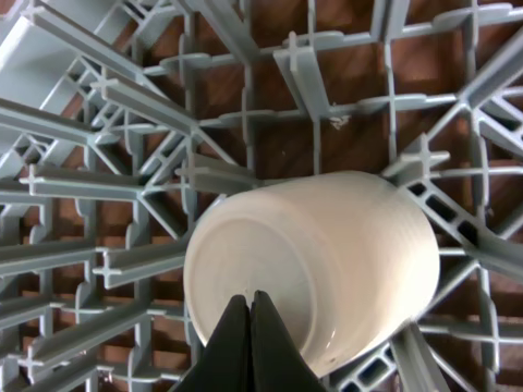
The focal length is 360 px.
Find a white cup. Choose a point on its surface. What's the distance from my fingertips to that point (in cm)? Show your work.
Where the fingertips would meet: at (243, 324), depth ≈ 9.5 cm
White cup: at (320, 240), depth ≈ 9.3 cm
Ahead = object depth - fingertip depth = 9.3 - 9.5 = -0.2 cm
Right of the fingertips ≈ 2.0 cm
Down from the fingertips ≈ -2.3 cm
Total distance = sqrt(ahead^2 + right^2 + down^2) = sqrt((-0.2)^2 + 2.0^2 + (-2.3)^2) = 3.1 cm
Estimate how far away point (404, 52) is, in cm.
18.9
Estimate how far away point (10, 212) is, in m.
0.255
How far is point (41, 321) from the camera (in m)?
0.238
